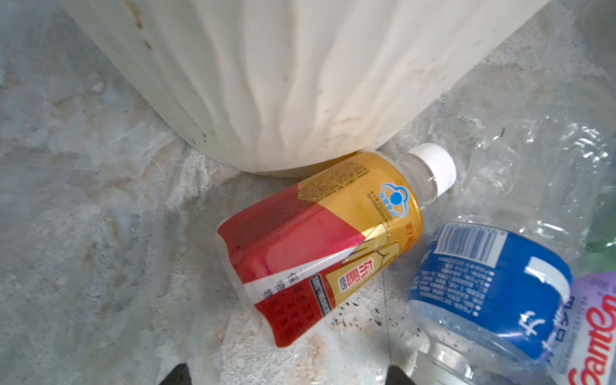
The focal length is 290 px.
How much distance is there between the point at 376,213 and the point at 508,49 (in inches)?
7.68

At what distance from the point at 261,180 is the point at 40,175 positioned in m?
0.142

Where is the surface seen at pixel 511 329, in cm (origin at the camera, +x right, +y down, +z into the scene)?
(8.6, 5.5, 12.6)

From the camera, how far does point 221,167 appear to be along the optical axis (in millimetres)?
191

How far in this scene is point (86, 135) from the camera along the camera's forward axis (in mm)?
184

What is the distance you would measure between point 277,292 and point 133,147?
0.141 m

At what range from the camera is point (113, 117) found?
0.189 m

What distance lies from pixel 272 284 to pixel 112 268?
0.383 feet

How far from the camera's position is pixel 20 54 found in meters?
0.190

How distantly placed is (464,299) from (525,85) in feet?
0.595

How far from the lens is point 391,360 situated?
0.176 m

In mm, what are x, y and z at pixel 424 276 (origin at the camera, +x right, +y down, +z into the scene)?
(61, 42, 157)

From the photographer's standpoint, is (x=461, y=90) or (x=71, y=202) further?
(x=461, y=90)

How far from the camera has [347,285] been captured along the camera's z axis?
0.136 metres

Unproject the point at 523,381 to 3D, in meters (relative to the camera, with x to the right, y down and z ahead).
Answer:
(0.110, 0.091, 0.151)

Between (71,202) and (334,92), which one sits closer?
(334,92)

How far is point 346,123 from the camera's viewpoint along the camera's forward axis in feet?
0.385

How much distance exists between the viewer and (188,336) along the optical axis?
6.45 inches

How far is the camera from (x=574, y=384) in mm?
138

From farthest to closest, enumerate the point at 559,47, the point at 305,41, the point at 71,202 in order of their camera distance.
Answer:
the point at 559,47 > the point at 71,202 > the point at 305,41

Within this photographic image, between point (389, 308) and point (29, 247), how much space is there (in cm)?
22.8

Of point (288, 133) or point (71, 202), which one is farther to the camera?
point (71, 202)

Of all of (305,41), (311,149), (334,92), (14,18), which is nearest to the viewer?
(305,41)
